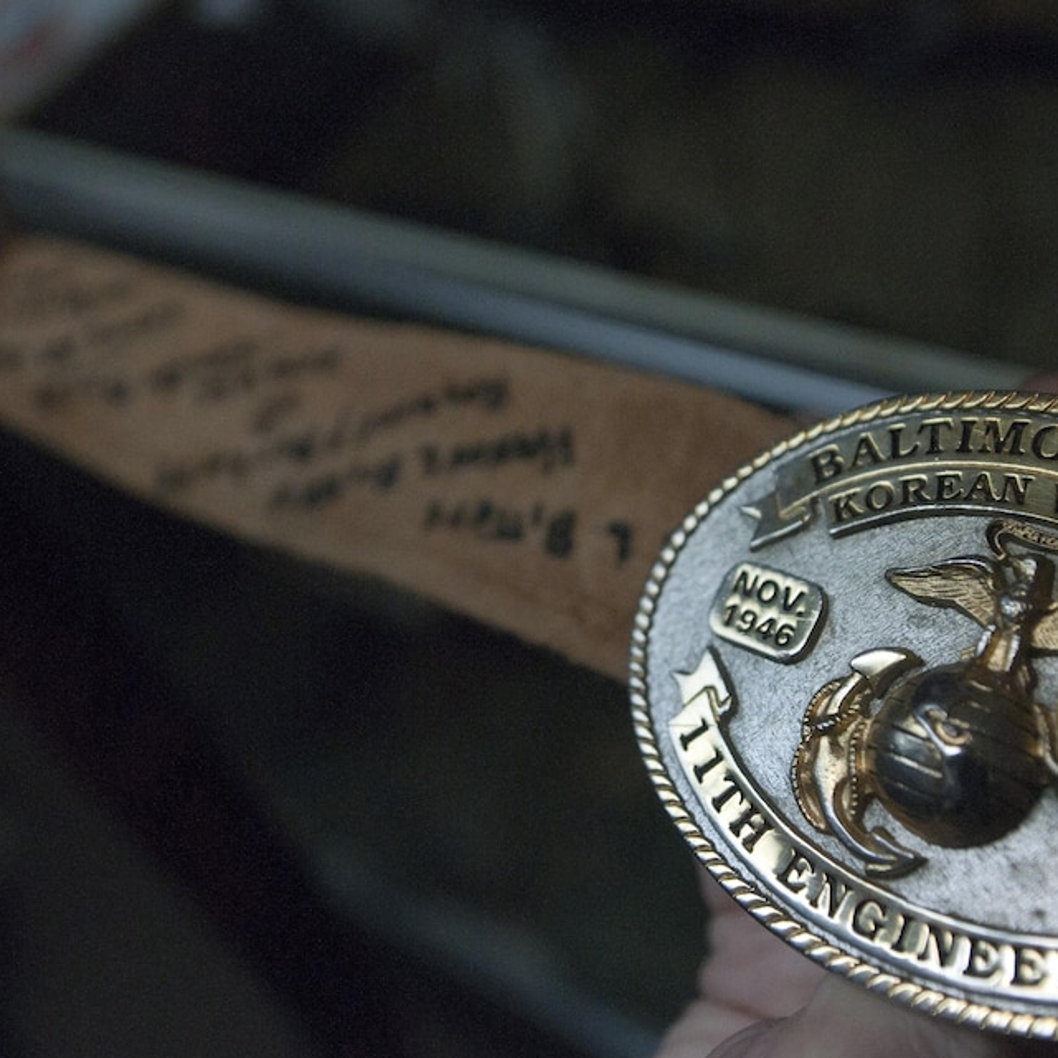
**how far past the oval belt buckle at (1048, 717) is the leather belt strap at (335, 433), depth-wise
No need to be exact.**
74mm

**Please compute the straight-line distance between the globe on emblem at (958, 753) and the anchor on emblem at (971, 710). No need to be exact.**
5mm

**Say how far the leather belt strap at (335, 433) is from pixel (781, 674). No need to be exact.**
91mm

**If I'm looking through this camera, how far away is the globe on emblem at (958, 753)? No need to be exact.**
183mm

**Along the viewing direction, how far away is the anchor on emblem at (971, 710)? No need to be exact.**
186mm

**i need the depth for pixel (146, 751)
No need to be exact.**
280mm

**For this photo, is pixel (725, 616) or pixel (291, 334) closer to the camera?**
pixel (725, 616)

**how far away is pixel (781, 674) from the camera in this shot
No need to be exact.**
198mm

